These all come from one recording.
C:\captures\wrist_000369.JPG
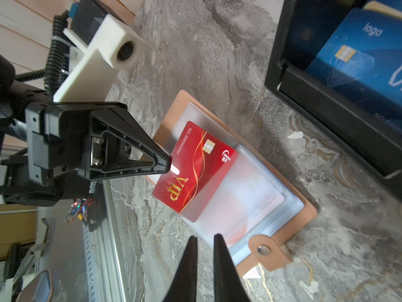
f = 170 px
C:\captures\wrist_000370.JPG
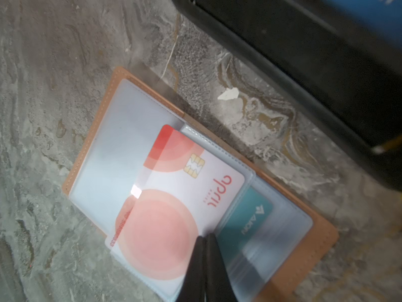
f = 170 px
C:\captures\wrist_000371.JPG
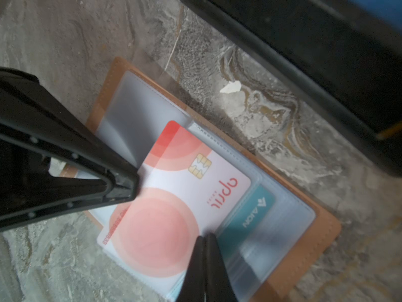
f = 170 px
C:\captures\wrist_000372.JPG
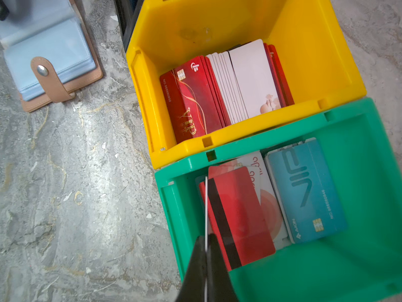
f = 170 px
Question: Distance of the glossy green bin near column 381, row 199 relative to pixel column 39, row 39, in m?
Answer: 0.384

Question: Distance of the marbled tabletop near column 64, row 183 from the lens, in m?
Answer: 0.202

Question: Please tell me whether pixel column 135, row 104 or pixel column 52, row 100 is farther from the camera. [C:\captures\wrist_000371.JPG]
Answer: pixel column 135, row 104

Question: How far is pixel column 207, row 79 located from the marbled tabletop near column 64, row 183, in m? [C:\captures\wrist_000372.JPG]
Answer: 0.202

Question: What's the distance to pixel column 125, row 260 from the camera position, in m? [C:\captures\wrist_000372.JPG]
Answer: 0.191

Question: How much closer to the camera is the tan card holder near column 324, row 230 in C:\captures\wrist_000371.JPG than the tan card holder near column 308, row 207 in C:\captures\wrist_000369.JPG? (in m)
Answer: 0.056

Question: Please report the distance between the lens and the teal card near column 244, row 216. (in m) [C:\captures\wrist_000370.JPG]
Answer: 0.090

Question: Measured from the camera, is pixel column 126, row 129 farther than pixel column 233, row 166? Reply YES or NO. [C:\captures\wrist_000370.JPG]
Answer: YES

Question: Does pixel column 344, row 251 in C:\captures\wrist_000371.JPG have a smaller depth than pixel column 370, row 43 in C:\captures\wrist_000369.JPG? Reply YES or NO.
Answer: YES

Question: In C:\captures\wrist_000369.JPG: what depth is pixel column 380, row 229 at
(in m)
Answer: 0.116

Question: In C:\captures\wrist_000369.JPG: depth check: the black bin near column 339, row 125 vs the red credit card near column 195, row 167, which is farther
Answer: red credit card

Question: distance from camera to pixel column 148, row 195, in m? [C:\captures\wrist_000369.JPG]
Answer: 0.285

